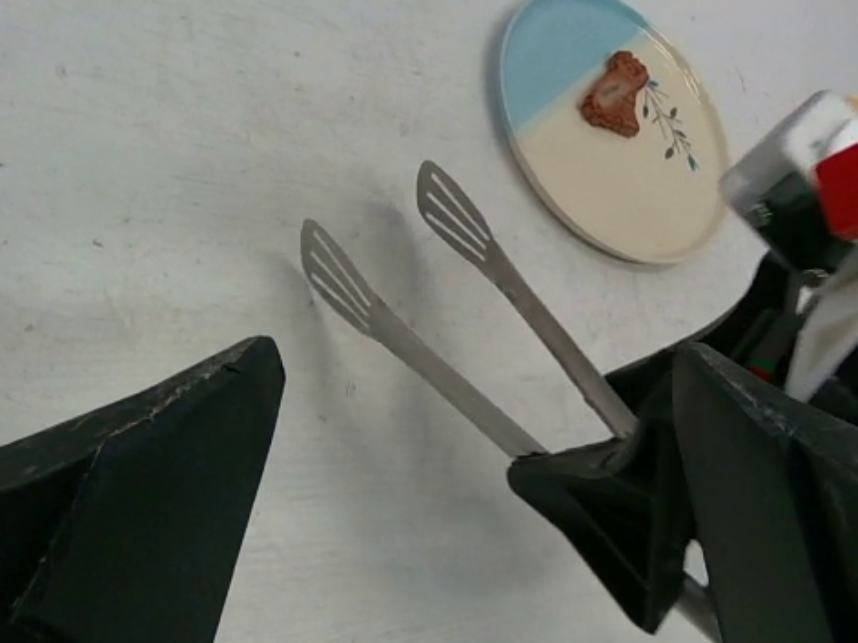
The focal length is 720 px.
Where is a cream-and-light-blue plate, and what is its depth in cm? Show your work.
Location: (640, 195)
Opposite edges: (523, 9), (700, 245)
Size in pixels = √((700 − 523)² + (245 − 9)²) = 295 px
Real size ≈ 20.3 cm
Depth = focal length × real size / size in pixels = 720 × 20.3 / 295 = 49.5 cm
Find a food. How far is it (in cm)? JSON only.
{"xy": [611, 104], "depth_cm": 48.4}
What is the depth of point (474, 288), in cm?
39.9
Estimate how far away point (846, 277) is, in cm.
17.0
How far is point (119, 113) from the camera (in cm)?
32.1
